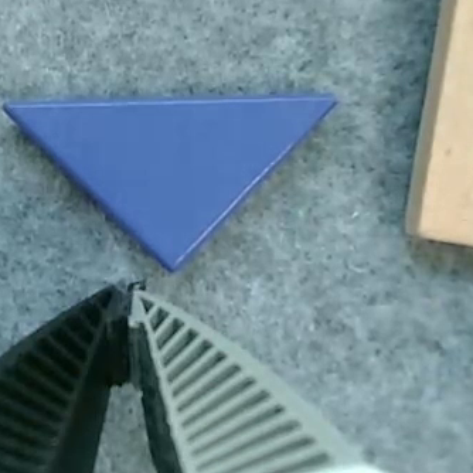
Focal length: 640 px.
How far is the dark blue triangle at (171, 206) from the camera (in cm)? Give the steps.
Physical size ≈ 3.2 cm
Opposite edges: (169, 100), (173, 271)
Size in pixels = √((173 − 169)² + (271 − 100)²) = 171 px
Depth = focal length × physical size / size in pixels = 640 × 3.2 / 171 = 12.0 cm
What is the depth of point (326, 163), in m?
0.125
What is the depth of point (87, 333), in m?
0.112
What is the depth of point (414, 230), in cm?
11.9
